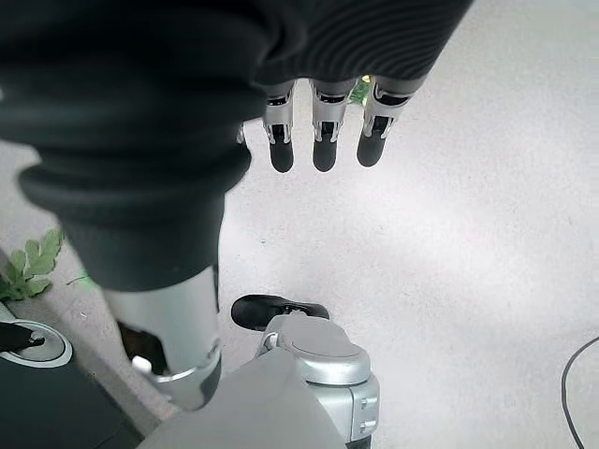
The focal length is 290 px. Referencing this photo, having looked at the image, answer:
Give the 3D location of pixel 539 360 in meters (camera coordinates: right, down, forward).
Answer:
(0.445, 0.214, 0.515)

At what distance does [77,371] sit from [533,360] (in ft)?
2.630

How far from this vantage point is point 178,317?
67mm

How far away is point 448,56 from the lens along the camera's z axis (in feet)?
1.970

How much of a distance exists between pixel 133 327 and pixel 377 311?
54.0 cm

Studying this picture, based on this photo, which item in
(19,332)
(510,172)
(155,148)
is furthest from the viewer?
(510,172)

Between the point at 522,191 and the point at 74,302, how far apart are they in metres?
0.889

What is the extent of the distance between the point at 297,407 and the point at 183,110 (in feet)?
0.598

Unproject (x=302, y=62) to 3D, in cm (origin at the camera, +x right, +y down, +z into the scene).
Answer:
(0.5, -4.7, 7.8)

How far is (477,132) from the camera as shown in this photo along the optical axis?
574 mm

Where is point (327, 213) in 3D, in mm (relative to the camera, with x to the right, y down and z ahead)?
(84, -49, 588)

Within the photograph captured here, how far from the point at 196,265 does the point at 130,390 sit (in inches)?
24.59

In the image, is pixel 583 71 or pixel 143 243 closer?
pixel 143 243

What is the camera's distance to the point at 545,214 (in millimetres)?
542

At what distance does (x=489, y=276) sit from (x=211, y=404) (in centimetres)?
55.9

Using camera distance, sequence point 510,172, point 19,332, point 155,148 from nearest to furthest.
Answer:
1. point 155,148
2. point 19,332
3. point 510,172

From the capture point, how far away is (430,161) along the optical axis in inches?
22.73

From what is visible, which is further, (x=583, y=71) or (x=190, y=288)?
(x=583, y=71)

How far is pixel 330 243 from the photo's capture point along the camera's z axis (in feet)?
1.898

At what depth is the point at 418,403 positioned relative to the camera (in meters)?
0.527

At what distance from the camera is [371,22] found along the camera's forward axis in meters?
0.067

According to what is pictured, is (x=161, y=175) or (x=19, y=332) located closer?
(x=161, y=175)

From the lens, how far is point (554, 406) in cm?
50.4
